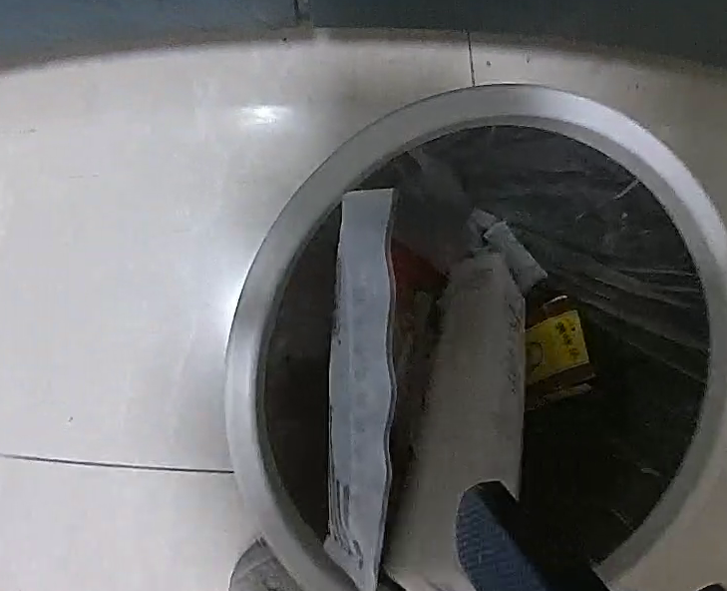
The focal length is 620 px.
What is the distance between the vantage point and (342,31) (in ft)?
1.505

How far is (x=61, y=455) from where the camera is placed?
0.480m

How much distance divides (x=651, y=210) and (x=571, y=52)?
9.14 inches

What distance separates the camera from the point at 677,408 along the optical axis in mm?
309

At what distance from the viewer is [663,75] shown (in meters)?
0.482

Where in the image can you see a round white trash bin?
[247,349]

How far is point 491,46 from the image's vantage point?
18.35 inches

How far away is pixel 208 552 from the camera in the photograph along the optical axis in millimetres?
498

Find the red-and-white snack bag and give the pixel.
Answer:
[362, 369]

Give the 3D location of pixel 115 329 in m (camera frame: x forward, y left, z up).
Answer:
(0.475, 0.202, -0.028)

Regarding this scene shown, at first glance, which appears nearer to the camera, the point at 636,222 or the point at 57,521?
the point at 636,222

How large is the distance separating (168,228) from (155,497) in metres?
0.231

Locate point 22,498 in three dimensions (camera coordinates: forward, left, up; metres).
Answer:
(0.480, 0.303, -0.189)

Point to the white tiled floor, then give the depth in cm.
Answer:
(48,280), 46.7 cm

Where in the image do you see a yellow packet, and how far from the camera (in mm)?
(556,344), 389 mm

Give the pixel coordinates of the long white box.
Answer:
[477, 389]

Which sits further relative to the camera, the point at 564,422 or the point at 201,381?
the point at 201,381

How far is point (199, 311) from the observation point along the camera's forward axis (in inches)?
18.88

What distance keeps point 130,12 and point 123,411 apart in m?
0.318

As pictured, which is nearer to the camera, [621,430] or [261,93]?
[621,430]

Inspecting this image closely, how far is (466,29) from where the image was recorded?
1.418 ft

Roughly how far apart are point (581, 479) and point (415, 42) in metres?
0.339
